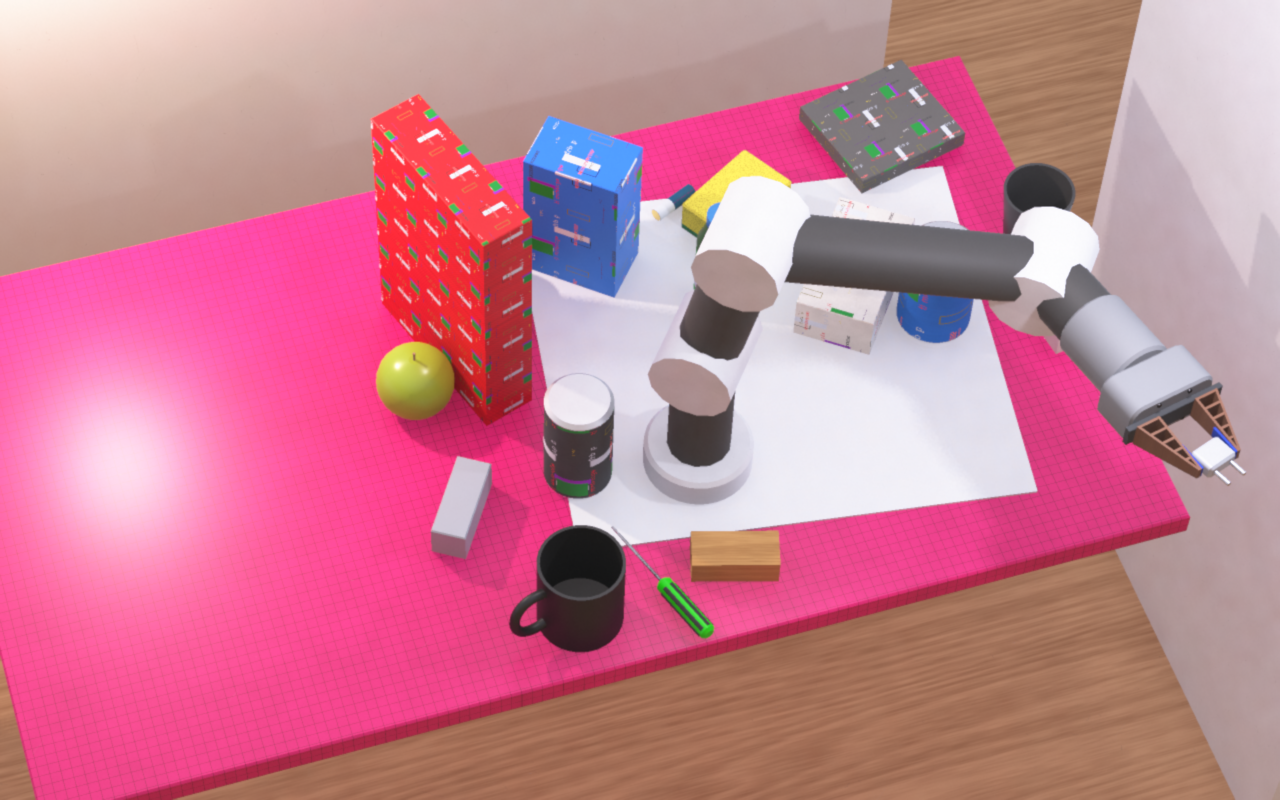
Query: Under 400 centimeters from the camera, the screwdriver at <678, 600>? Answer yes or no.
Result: Yes
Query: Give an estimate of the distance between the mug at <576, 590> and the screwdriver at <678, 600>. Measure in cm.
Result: 10
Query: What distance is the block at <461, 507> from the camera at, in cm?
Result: 310
